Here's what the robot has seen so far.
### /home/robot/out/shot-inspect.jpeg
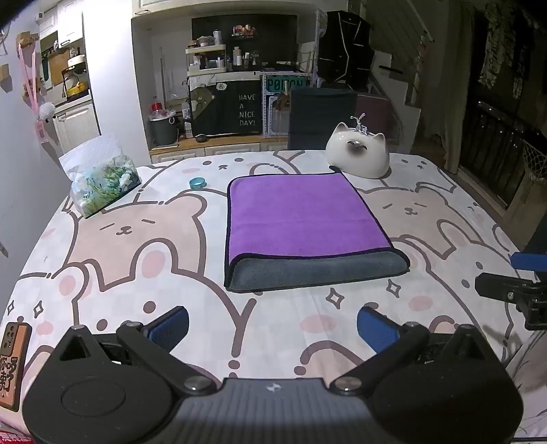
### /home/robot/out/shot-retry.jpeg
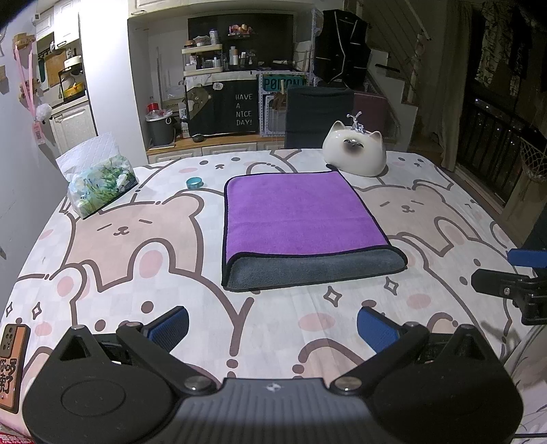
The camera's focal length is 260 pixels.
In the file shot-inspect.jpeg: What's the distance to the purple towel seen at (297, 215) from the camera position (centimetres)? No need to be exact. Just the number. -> 48
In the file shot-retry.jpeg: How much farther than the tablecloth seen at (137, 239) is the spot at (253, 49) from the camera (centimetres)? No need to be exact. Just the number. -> 120
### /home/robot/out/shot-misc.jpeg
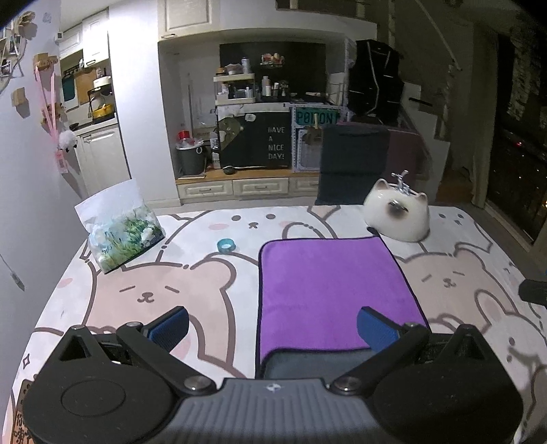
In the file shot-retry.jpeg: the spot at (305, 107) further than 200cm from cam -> No.
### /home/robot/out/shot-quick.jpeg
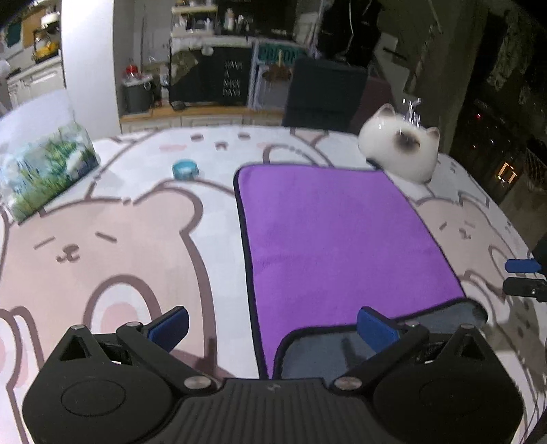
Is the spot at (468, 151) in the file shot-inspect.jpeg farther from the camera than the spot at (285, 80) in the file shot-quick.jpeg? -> Yes.
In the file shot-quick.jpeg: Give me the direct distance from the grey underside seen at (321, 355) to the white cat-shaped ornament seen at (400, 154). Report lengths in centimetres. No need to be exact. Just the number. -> 40
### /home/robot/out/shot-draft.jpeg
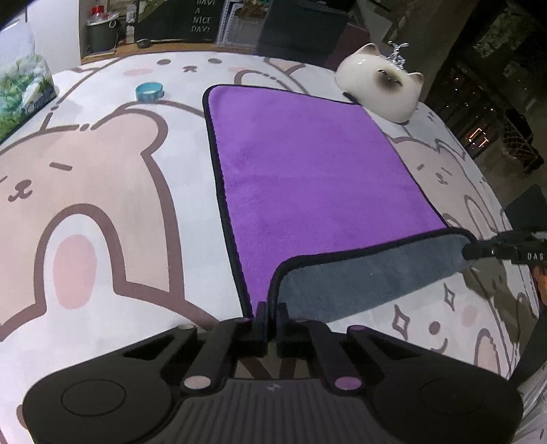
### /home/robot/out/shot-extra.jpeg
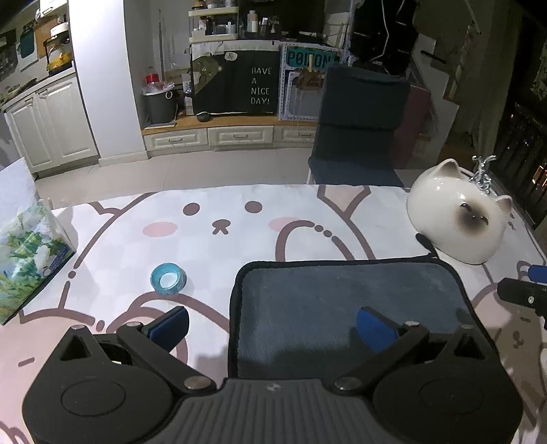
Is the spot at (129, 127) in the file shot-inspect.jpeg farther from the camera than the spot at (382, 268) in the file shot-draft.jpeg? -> Yes.
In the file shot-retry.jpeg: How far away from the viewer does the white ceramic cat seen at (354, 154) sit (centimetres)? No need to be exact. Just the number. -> 58
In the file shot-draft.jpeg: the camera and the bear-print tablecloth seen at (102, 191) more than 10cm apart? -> Yes.
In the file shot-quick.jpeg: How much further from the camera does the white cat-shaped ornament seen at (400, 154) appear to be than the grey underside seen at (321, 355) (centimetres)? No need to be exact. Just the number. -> 22
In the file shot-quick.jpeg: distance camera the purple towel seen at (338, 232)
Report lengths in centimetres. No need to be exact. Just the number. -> 31
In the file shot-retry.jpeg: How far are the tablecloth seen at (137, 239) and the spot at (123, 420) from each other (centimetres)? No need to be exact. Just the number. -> 45
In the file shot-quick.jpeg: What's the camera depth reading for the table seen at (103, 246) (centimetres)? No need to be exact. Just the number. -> 25
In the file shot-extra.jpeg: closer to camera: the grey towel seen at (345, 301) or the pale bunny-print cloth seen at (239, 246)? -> grey towel
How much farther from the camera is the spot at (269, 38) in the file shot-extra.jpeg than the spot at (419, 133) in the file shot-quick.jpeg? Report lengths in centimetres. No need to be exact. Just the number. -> 85
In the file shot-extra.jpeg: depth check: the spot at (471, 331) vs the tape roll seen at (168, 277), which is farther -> tape roll seen at (168, 277)
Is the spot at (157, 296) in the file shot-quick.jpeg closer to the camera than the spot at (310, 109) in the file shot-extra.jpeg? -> Yes.
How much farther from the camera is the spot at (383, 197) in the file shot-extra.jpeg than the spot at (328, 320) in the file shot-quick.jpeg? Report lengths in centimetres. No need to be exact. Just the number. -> 15
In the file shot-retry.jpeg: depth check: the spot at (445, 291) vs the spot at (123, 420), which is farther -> spot at (445, 291)
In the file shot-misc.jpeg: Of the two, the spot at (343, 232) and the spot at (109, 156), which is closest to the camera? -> spot at (343, 232)
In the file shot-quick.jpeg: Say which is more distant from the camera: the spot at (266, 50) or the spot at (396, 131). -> spot at (266, 50)
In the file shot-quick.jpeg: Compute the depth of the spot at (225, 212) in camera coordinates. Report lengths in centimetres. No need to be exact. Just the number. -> 31
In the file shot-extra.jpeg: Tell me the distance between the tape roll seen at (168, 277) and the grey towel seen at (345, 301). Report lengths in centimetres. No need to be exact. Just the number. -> 19
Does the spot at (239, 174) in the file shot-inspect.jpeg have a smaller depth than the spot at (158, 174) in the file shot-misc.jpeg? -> Yes.
